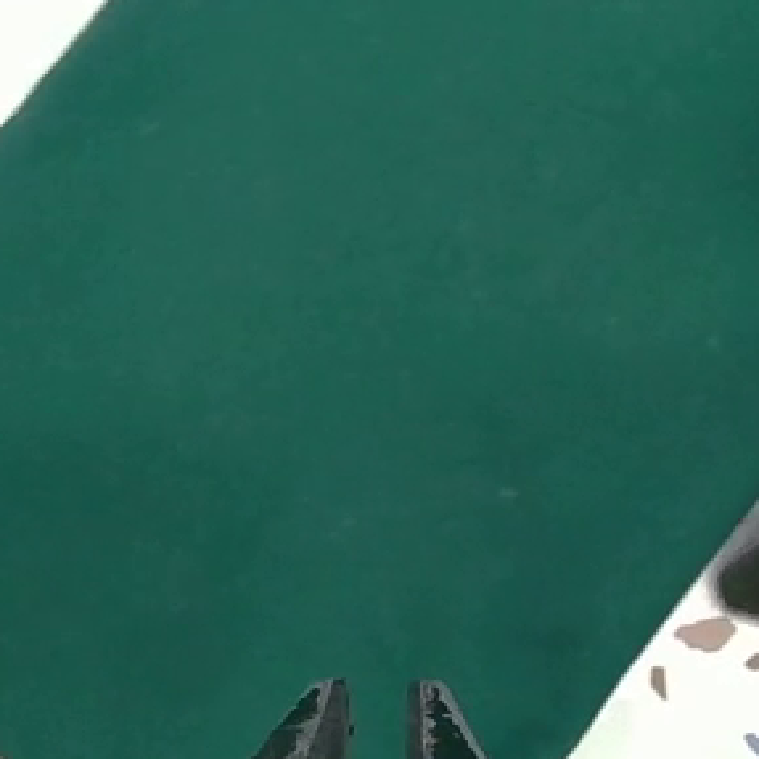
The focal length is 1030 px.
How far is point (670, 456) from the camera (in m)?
0.262
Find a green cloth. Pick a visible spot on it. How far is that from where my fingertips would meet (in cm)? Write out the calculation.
Where the fingertips would meet: pixel (380, 697), depth: about 14.8 cm
Green cloth: pixel (371, 326), depth: about 24.3 cm
Ahead = object depth - fingertip depth = 24.3 - 14.8 = 9.5 cm
Right of the fingertips: about -0.7 cm
Down from the fingertips: about -7.2 cm
Straight-line distance = sqrt(ahead^2 + right^2 + down^2) = sqrt(9.5^2 + (-0.7)^2 + (-7.2)^2) = 11.9 cm
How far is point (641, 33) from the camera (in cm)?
24.8
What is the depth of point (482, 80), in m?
0.242
